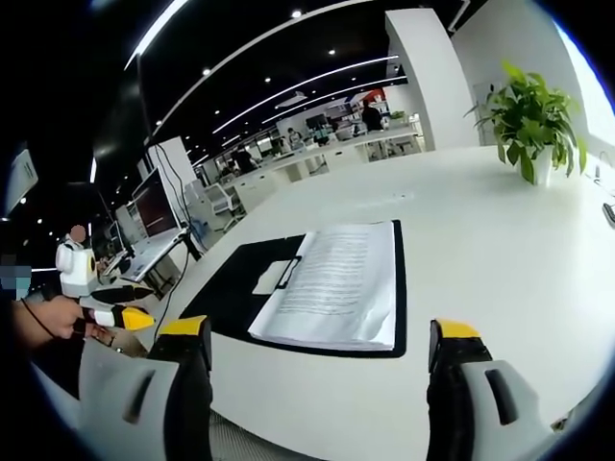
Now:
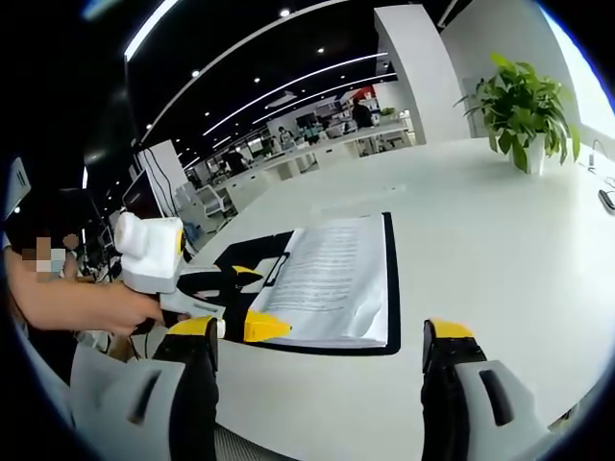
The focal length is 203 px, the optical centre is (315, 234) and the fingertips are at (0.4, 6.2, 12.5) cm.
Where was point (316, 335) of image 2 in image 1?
[327, 337]
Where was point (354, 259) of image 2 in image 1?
[364, 265]
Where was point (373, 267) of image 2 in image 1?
[382, 274]
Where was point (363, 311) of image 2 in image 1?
[373, 316]
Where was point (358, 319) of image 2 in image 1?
[368, 323]
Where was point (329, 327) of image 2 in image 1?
[339, 330]
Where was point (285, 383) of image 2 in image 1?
[295, 382]
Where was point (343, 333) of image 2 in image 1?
[353, 336]
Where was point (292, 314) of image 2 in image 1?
[304, 317]
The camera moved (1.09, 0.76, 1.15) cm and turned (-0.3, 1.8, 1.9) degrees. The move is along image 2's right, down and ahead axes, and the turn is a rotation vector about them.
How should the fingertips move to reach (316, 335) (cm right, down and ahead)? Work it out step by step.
In image 1: (327, 337)
Lens distortion: small
Corrected for the turn = (327, 337) rotated by (0.3, -1.8, -1.9) degrees = (324, 335)
Shift in x = 324 - 316 = 8 px, too small to triangulate
Depth ≈ 22.0 cm
Right of the camera ≈ 0.1 cm
Down from the camera ≈ 12.0 cm
From the fingertips = (right, down, depth) - fingertips = (0.1, 12.0, 22.0) - (0.4, 6.2, 12.5) = (-0.3, 5.8, 9.5) cm
Would closing now pinch that exact spot? no
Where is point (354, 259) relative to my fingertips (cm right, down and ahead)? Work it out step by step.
In image 1: (364, 265)
Lens distortion: small
Corrected for the turn = (364, 265) rotated by (0.3, -1.8, -1.9) degrees = (358, 262)
Shift in x = 358 - 354 = 4 px, too small to triangulate
Depth ≈ 32.6 cm
Right of the camera = (x - centre x) × depth / focal length = (354 - 315) × 32.6 / 203 = 6.3 cm
Down from the camera = (y - centre y) × depth / focal length = (259 - 234) × 32.6 / 203 = 4.0 cm
From the fingertips = (right, down, depth) - fingertips = (6.3, 4.0, 32.6) - (0.4, 6.2, 12.5) = (5.9, -2.2, 20.1) cm
Would closing now pinch that exact spot? no
